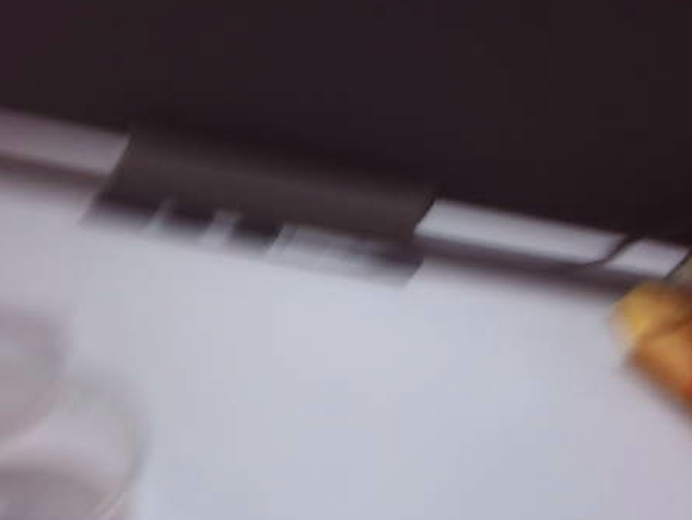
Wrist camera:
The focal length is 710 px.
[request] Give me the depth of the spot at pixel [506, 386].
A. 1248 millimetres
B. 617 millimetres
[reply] B.
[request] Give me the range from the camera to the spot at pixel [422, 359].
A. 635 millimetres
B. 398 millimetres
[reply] A.
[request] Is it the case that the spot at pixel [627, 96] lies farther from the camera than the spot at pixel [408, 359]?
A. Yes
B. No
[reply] A.
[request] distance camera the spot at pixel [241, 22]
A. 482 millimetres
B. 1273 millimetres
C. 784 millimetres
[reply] C.
